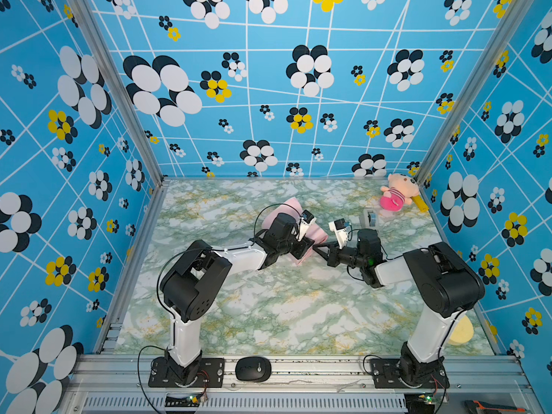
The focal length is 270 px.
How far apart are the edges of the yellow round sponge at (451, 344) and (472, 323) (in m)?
0.096
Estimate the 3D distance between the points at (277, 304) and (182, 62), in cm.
84.2
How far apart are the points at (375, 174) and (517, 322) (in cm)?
71.5
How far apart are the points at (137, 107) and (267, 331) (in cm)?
89.7
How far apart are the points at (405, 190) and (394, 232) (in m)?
0.183
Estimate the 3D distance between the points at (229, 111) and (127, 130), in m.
0.389
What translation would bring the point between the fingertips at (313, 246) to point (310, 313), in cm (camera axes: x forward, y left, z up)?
-7.9, 2.1, -19.9
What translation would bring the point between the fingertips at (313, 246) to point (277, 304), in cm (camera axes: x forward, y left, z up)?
-6.2, 12.5, -17.6
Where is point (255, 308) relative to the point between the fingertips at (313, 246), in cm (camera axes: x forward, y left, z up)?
-6.8, 19.4, -18.8
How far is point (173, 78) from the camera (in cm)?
91.9
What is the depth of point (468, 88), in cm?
91.5
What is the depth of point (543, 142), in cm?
69.9
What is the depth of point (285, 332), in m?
0.824
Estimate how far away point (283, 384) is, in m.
0.739
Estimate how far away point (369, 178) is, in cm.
126.0
